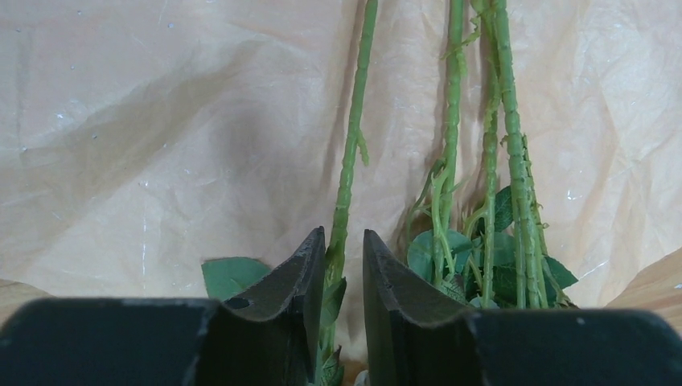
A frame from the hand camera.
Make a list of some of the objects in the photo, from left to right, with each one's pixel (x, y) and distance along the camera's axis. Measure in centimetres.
1. green artificial flower stem: [335, 252], 15.0 cm
2. green artificial flower stem: [454, 62], 15.2 cm
3. green artificial flower stem: [490, 115], 15.9 cm
4. green artificial flower stem: [527, 229], 15.3 cm

